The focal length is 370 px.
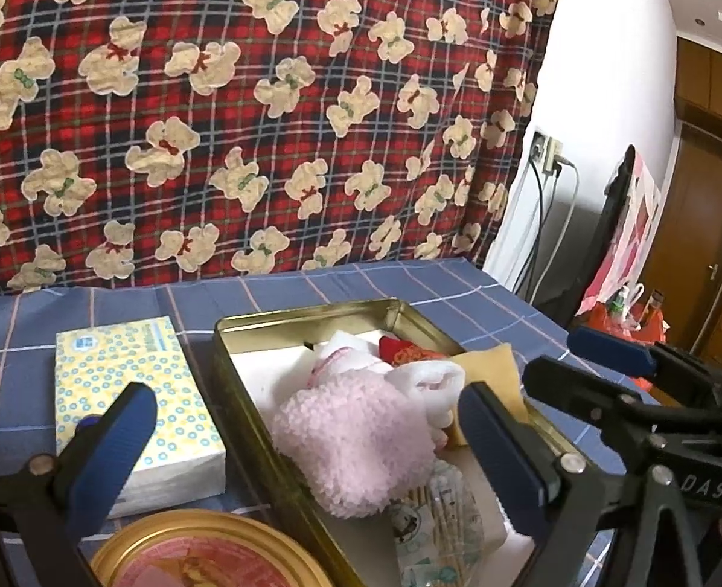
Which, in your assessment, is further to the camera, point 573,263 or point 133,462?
point 573,263

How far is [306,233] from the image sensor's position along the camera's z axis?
48.0 cm

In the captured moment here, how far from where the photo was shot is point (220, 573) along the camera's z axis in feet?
0.36

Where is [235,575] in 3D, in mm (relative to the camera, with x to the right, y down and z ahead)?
(-46, 116, 111)

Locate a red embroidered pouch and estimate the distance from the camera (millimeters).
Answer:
(404, 348), 301 millimeters

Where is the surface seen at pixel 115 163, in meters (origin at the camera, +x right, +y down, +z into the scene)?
(-0.228, -0.123, 0.276)

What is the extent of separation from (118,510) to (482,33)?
721 millimetres

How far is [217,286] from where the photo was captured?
402 mm

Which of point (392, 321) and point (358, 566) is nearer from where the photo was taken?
point (358, 566)

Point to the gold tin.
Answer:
[250,412]

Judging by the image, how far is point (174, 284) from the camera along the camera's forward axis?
0.38 metres

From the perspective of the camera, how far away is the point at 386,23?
38.1 centimetres

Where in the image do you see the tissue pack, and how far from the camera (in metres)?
[178,411], 0.178 metres

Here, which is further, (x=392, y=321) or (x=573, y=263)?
(x=573, y=263)

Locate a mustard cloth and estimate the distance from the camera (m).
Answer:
(489, 369), 0.238 m

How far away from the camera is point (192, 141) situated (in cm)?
31.6

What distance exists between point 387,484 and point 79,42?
38.7 cm

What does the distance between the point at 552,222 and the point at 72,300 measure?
3.288ft

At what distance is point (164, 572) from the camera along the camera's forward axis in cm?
10.1

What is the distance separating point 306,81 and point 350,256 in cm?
26.3

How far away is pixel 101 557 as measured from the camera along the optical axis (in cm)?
9.7
